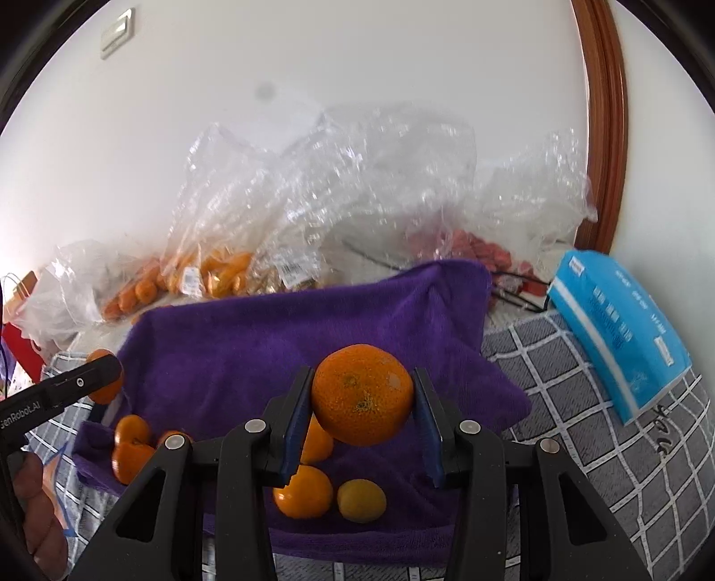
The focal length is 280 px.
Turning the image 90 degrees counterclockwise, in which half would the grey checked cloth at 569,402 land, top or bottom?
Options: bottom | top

top

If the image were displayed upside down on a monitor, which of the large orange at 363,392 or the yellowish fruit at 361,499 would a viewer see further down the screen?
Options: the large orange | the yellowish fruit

the large orange

